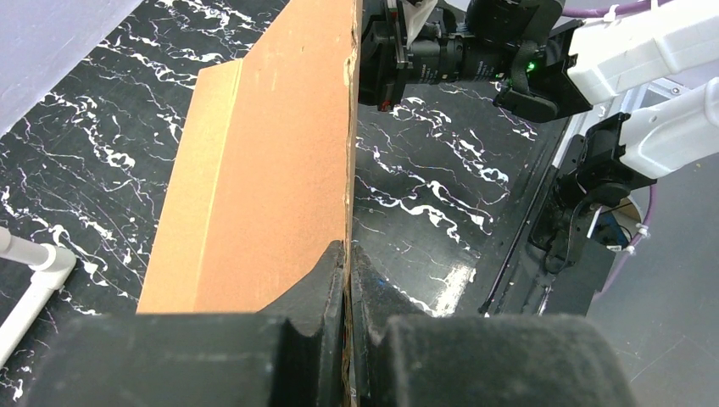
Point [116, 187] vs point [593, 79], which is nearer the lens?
point [593, 79]
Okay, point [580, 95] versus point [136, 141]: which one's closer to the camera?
point [580, 95]
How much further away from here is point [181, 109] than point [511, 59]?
approximately 228 mm
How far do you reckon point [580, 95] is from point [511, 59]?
approximately 71 mm
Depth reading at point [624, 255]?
approximately 513 mm
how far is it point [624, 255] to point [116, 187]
approximately 733 mm
